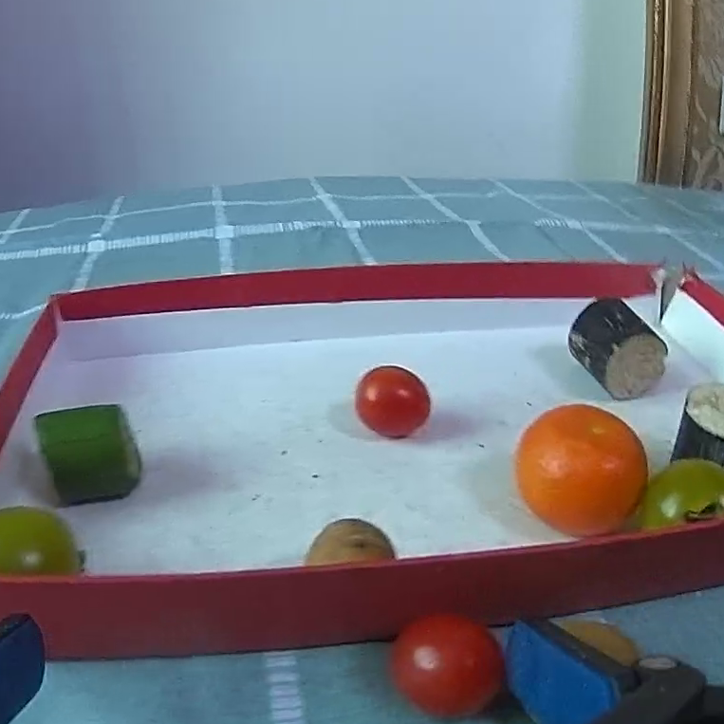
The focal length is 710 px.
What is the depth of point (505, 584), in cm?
16.7
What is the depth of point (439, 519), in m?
0.22
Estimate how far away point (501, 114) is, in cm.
99.5
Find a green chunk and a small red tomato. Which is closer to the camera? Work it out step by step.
Green chunk: pixel (89, 452), depth ~ 22.0 cm
Small red tomato: pixel (393, 399), depth ~ 24.8 cm
Compare the depths: 22.0 < 24.8
Closer to the camera: green chunk
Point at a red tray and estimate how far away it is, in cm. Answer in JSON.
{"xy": [393, 608], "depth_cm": 16.9}
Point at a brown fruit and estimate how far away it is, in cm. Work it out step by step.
Pixel: (350, 542)
Edges: (311, 543), (389, 539)
Span in pixels = sqrt((389 - 311)**2 + (543 - 539)**2) = 78 px
Actual span ~ 2.0 cm
Depth = focal length * actual span / span in pixels = 710 * 2.0 / 78 = 18.2 cm
